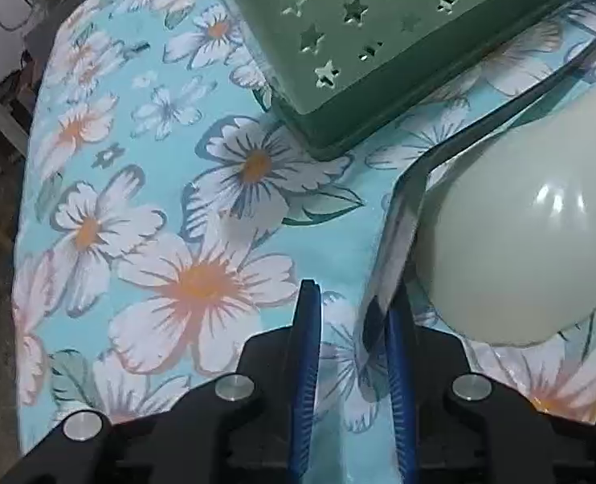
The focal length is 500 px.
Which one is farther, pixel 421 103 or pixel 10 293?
pixel 10 293

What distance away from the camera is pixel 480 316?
128mm

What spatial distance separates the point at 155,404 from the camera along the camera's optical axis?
0.151m

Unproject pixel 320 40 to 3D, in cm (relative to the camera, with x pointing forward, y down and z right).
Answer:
(15.8, -6.8, 0.7)

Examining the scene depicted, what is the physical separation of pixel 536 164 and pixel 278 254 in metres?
0.090

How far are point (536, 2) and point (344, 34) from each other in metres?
0.099

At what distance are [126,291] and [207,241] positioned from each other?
0.038 meters

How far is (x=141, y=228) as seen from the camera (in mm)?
199

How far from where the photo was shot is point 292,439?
0.077 metres

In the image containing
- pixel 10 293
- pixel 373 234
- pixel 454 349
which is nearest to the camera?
pixel 454 349

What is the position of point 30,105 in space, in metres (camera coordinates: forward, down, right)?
(1.356, -0.396, -0.857)

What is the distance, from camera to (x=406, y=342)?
0.098 m

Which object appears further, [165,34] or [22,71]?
[22,71]

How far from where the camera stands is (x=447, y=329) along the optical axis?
0.437 feet

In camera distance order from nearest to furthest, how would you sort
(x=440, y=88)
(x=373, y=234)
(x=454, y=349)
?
(x=454, y=349) → (x=373, y=234) → (x=440, y=88)

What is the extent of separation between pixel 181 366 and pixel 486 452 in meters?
0.111

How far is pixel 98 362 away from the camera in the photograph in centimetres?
16.9

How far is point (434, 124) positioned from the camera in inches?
6.82

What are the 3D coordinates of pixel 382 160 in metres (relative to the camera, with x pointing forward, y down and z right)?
(0.175, -0.029, 0.031)

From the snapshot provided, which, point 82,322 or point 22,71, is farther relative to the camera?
point 22,71

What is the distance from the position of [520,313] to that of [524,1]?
14.1 cm

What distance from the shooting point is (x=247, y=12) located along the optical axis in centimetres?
14.3

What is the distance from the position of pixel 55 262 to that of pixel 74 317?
0.121ft
